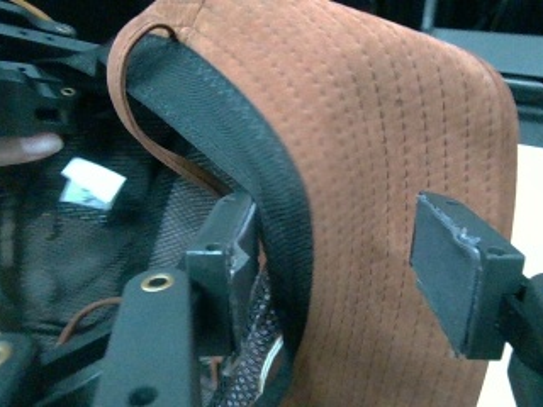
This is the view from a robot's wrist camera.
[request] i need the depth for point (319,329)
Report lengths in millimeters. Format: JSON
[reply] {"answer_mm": 139}
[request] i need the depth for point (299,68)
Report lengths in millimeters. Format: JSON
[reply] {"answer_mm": 124}
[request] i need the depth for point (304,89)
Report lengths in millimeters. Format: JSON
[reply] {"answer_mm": 123}
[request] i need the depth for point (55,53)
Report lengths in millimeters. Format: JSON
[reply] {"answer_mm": 190}
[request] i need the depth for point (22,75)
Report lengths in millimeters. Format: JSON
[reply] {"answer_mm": 161}
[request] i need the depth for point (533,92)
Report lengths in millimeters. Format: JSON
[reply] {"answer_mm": 1725}
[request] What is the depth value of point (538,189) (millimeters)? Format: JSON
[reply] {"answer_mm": 407}
